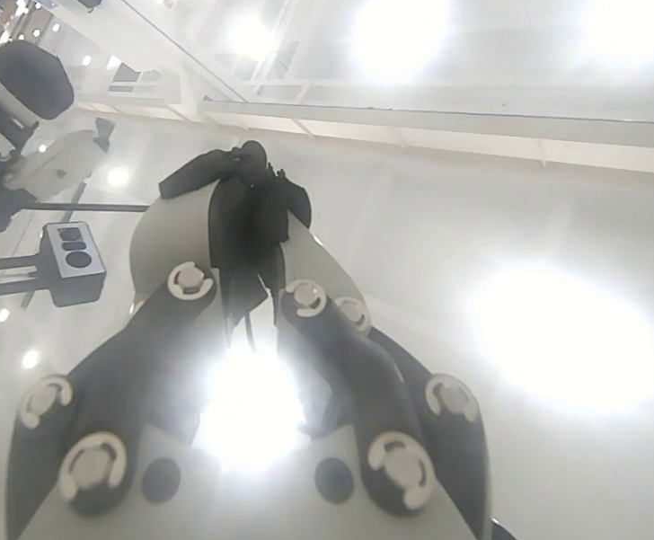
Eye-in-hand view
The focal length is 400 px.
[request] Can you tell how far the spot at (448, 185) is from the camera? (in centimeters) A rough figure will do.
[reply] I'd say 338 centimeters.
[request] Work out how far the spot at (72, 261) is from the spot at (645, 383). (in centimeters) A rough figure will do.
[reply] Around 301 centimeters, point to point.
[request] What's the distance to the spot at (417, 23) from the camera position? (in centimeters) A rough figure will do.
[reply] Around 356 centimeters.
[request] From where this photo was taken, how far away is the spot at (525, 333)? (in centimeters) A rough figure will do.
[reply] 294 centimeters, roughly.
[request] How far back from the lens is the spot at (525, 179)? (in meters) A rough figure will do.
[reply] 3.11 meters from the camera.
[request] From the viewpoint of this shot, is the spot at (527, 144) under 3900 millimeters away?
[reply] Yes
